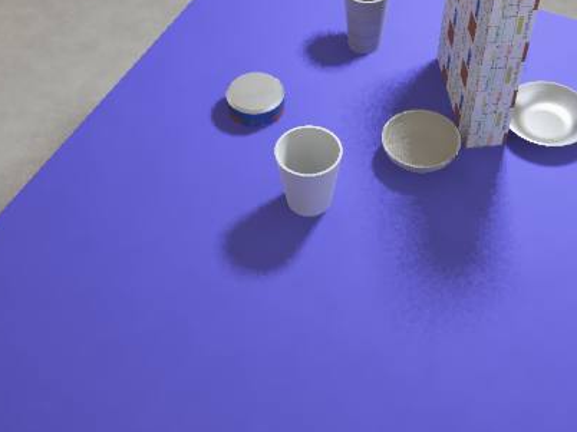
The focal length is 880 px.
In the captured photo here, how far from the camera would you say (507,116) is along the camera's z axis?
3.931ft

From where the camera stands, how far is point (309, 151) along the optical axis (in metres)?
1.169

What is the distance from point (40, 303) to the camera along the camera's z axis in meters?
1.105

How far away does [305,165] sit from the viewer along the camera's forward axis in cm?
118.6

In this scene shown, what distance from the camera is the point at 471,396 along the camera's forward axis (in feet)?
3.313

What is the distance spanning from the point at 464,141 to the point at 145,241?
1.519 ft

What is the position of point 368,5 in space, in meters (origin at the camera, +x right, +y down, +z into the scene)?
(0.116, -0.307, 1.279)

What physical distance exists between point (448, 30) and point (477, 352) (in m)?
0.482

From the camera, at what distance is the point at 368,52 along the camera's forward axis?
1.364 m

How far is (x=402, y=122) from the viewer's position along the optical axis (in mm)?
1247

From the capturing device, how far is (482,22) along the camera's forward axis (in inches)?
42.77

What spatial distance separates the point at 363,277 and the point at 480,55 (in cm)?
31.8

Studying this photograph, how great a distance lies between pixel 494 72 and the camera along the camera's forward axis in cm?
112.9

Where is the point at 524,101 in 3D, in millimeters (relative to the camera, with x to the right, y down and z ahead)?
(344, -168, 1281)

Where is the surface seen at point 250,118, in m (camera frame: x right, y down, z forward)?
(-0.054, -0.139, 1.259)
